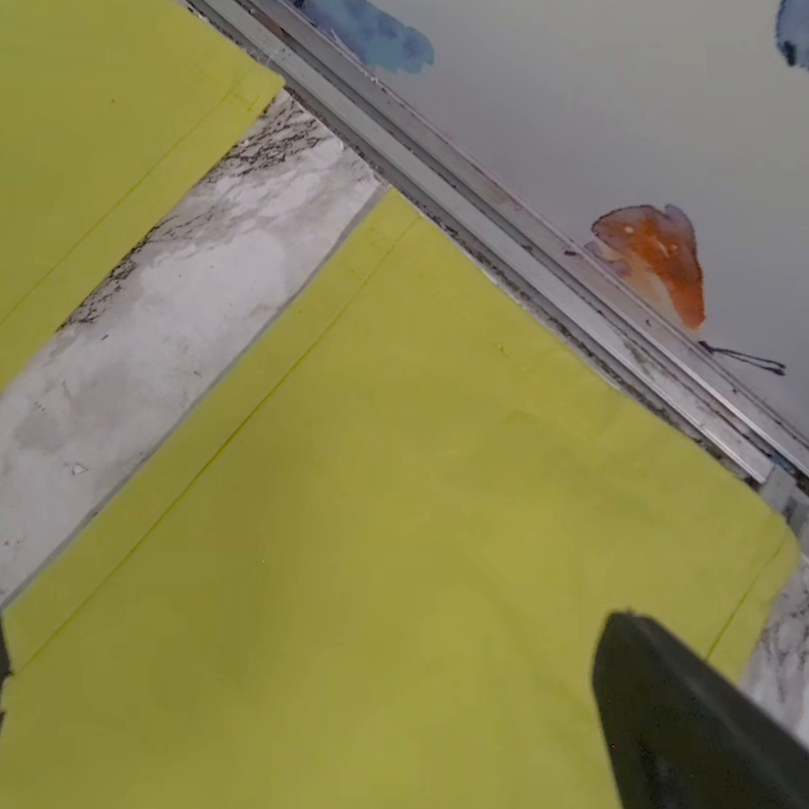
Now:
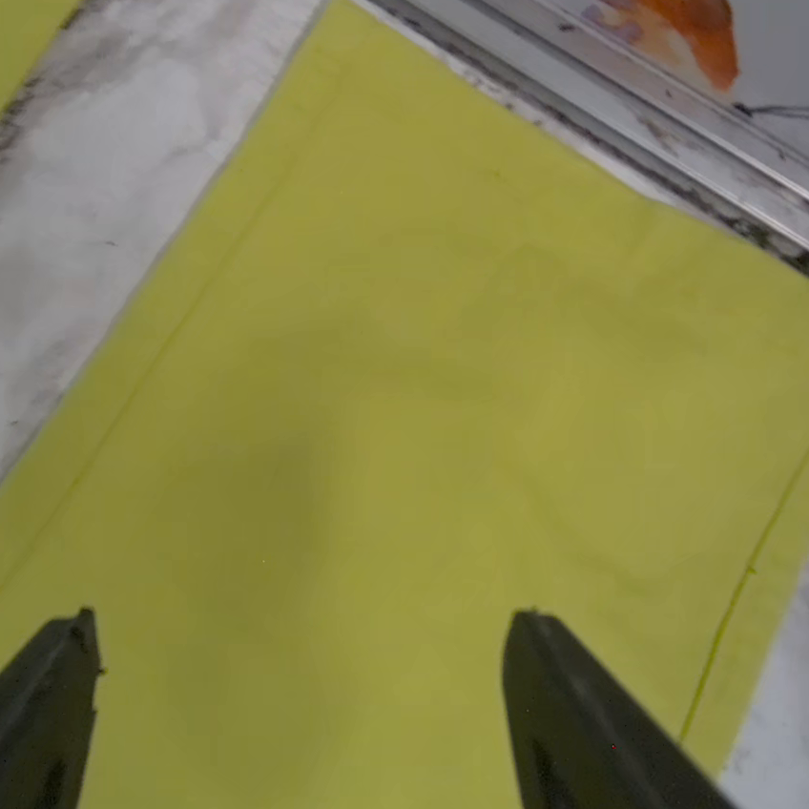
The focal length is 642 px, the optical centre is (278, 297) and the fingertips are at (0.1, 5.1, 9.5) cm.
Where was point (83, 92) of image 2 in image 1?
[191, 244]
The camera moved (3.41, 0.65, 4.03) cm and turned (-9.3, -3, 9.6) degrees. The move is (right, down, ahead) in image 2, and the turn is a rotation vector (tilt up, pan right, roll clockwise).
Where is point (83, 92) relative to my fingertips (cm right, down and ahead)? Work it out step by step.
In image 1: (191, 244)
Lens distortion: small
Without the rotation = (191, 244) rotated by (9.3, 3, -9.6) degrees = (207, 151)
Disparity in x = 207 - 83 = 124 px
Pixels from centre = 207 - 278 = -71 px
Depth = (focal length * move right - pixels from centre * move ahead) / disparity = (642 * 3.41 - (-71) * 4.03) / 124 = (2189.22 - (-286.13)) / 124 = 2475.35 / 124 = 20.0 cm
Right of the camera: about -6.1 cm
Down from the camera: about -6.0 cm
Offset = (right, down, depth) - fingertips = (-6.1, -6.0, 20.0) - (0.1, 5.1, 9.5) = (-6.2, -11.1, 10.5) cm
Between the fingers? no
